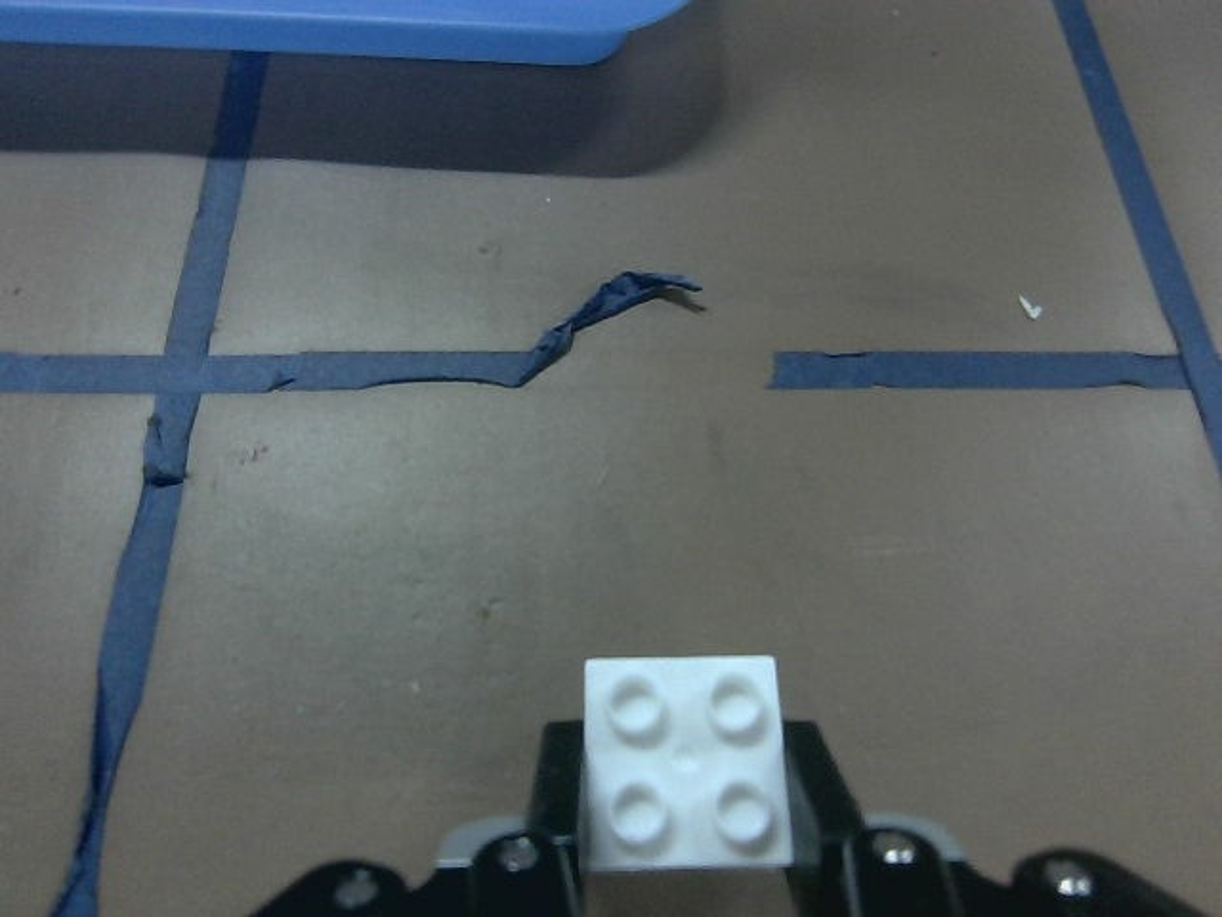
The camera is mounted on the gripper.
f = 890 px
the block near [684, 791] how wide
0.032 metres.
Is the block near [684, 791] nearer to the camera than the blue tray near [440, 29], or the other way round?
The block.
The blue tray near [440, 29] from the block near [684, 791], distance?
0.176 metres.
